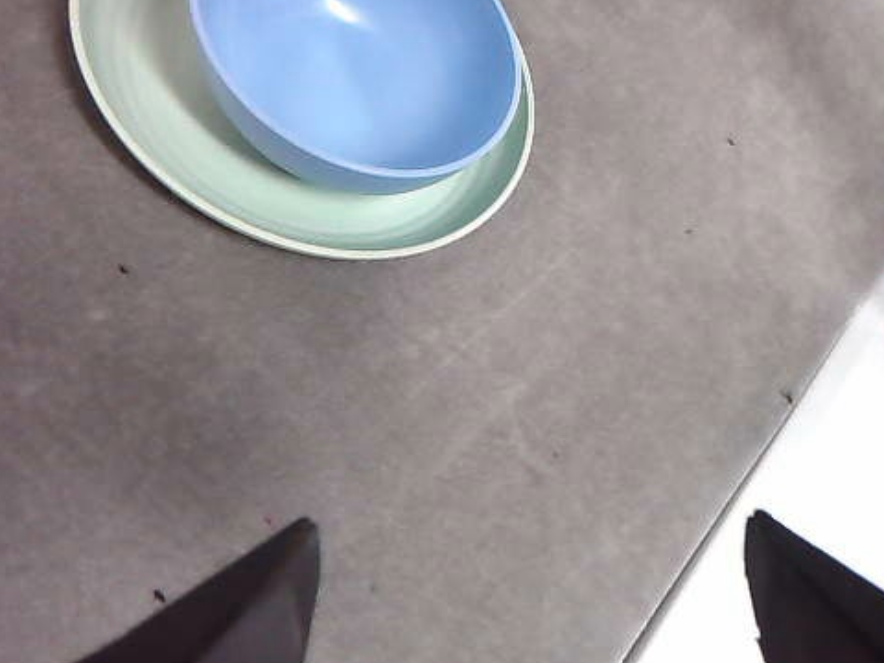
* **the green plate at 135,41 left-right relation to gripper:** left
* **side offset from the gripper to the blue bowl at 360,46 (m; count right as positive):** -0.085
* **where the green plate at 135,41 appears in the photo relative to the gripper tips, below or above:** above
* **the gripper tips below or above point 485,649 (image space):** above
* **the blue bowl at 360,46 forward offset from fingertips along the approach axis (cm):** 32.2
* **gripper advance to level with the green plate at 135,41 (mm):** 263
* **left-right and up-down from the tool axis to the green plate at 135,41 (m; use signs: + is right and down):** [-0.166, -0.064]
